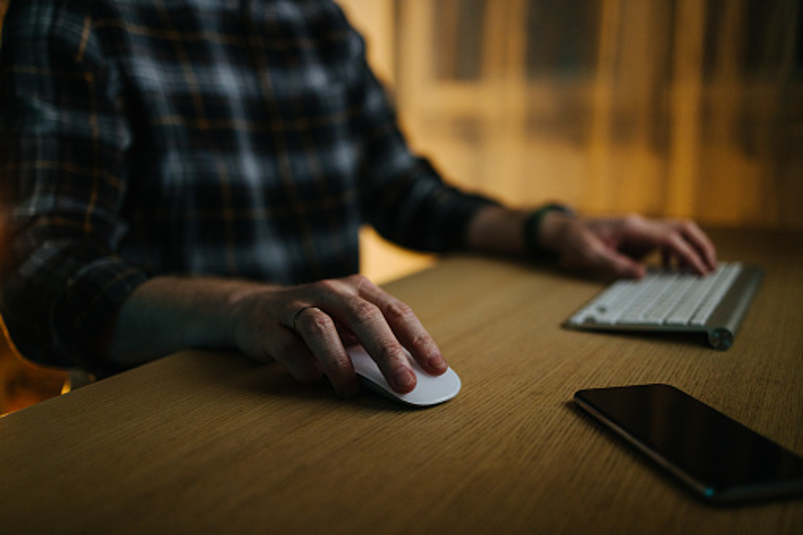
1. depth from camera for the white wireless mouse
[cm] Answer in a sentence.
Relative to the camera, the white wireless mouse sits at a depth of 59.3 cm.
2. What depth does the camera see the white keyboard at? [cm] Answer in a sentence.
The white keyboard lies at roughly 76.9 cm from the camera.
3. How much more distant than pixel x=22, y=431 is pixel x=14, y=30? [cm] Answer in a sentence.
Seen from the camera, pixel x=14, y=30 lies further off than pixel x=22, y=431 by about 30.5 cm.
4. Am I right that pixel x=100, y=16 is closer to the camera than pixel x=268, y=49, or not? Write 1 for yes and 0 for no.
1
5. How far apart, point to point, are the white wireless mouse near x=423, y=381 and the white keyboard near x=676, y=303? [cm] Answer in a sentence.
The vector from the white wireless mouse near x=423, y=381 to the white keyboard near x=676, y=303 has a length of 30.3 cm.
